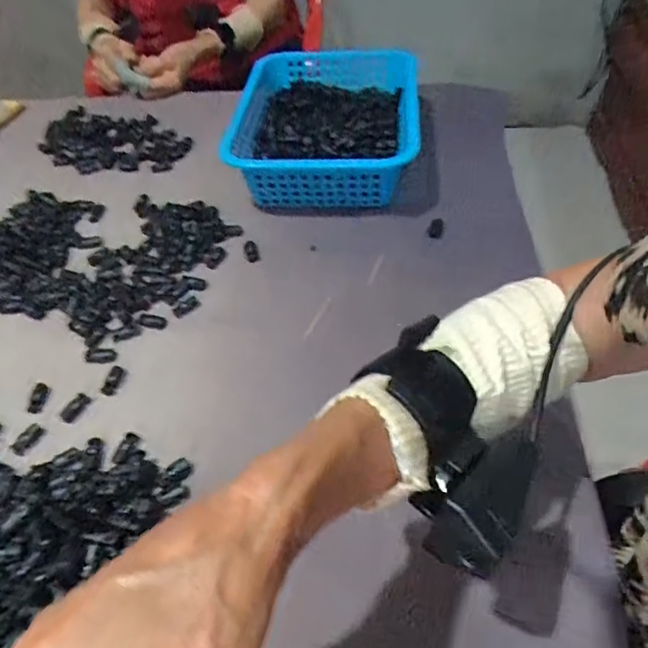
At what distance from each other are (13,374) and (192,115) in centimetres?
53.4

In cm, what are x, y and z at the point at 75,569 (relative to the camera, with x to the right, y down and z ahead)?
(-16.1, 16.0, 35.3)

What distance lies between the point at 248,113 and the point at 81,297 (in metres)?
0.303

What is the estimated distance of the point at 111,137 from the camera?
804 millimetres

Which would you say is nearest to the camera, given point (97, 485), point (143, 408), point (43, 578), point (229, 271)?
point (43, 578)

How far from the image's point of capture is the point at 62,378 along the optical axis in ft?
1.624

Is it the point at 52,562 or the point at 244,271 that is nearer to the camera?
the point at 52,562

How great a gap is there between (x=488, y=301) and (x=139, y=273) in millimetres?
414

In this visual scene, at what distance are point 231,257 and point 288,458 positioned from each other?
430 millimetres

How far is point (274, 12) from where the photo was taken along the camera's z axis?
1.131m

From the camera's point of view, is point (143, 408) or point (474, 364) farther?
point (143, 408)

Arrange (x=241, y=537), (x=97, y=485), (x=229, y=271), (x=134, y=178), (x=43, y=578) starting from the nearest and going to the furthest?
1. (x=241, y=537)
2. (x=43, y=578)
3. (x=97, y=485)
4. (x=229, y=271)
5. (x=134, y=178)

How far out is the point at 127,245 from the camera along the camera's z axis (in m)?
0.612

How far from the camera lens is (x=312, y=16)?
1.112m

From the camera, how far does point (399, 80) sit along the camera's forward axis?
2.332 ft

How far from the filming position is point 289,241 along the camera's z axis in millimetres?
611

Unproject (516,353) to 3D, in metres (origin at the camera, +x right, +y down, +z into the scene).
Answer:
(0.096, 0.015, 0.270)

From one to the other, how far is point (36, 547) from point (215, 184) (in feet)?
1.513

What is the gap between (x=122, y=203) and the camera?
67.3cm

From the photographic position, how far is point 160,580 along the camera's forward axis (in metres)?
0.156

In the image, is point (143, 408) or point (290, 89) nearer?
point (143, 408)

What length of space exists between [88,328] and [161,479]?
0.193 meters

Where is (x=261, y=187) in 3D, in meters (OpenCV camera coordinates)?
(-0.072, -0.156, 0.622)
